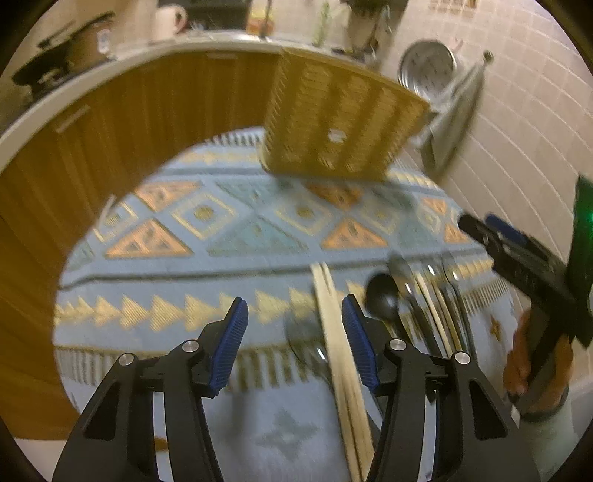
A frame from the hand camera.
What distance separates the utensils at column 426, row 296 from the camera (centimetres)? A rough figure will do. 21 cm.
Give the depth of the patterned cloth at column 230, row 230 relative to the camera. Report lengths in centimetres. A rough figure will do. 20 cm.
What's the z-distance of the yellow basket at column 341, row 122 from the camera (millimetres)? 219 mm.
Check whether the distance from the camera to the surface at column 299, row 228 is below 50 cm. Yes.
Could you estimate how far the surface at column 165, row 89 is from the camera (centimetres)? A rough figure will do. 79 cm.
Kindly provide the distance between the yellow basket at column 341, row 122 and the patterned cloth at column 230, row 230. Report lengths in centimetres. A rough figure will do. 16 cm.
